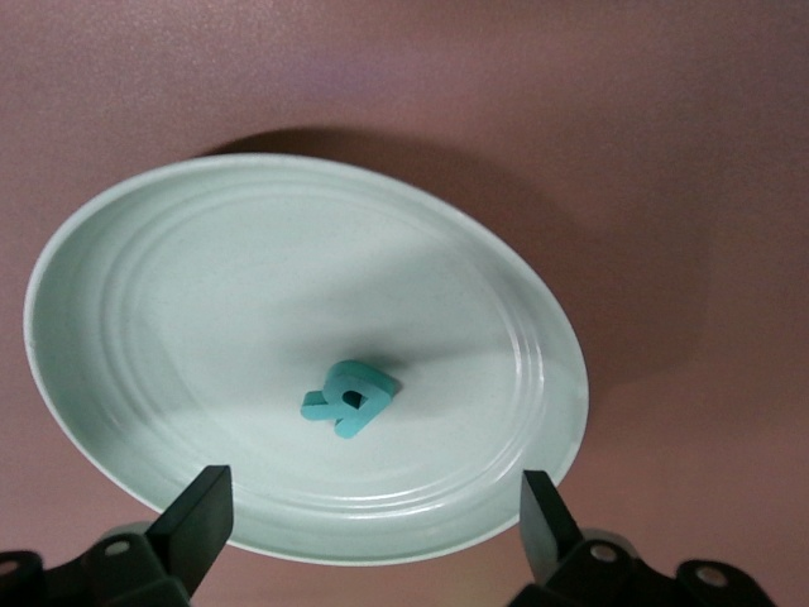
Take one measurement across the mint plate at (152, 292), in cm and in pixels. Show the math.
Actual size ≈ 18.9 cm
Edges: (49, 243), (563, 474)
Apparent size = √((563 - 49)² + (474 - 243)²) = 564 px
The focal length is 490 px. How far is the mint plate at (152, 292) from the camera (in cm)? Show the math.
Distance = focal length · actual size / apparent size = 490 · 18.9 / 564 = 16.4 cm
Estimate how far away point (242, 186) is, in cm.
14.7
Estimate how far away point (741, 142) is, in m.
0.14
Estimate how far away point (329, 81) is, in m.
0.14
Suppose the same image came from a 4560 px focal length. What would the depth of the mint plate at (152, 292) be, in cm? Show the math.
Distance = focal length · actual size / apparent size = 4560 · 18.9 / 564 = 152.8 cm
